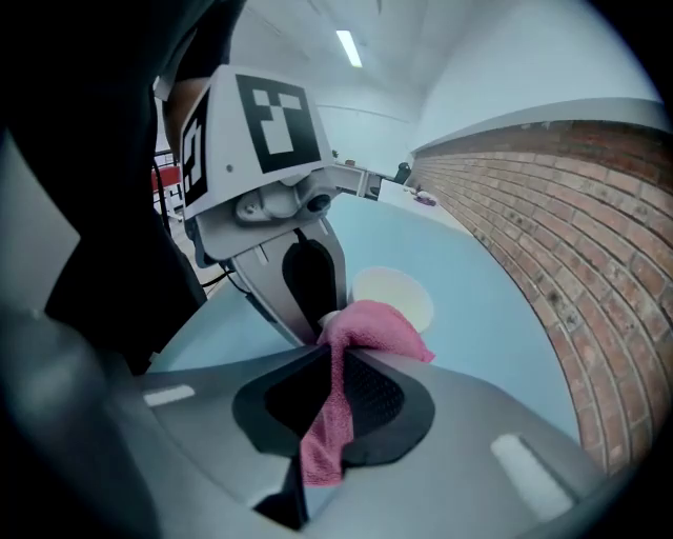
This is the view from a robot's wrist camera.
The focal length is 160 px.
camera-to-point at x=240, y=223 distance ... 97 mm
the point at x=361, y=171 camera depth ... 3301 mm
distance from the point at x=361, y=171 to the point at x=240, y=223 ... 3910 mm
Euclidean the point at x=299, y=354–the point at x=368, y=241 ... 381 mm
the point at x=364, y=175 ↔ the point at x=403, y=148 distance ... 1102 mm
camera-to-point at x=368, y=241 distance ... 419 mm
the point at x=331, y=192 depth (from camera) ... 117 mm
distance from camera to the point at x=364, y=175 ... 3241 mm
